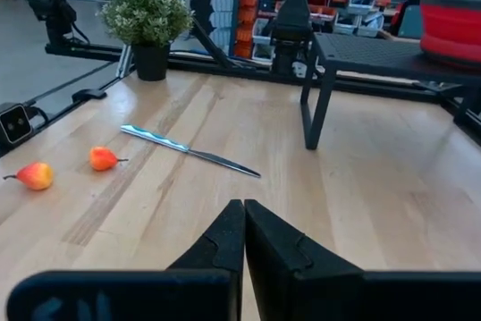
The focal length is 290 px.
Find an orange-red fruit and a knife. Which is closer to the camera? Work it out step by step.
Orange-red fruit: at (34, 174), depth ≈ 31.8 cm
Knife: at (133, 130), depth ≈ 44.3 cm
Comparison: 31.8 < 44.3
Closer to the camera: orange-red fruit
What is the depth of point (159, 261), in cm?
26.2
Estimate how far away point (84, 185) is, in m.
0.341
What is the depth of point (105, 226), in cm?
29.1
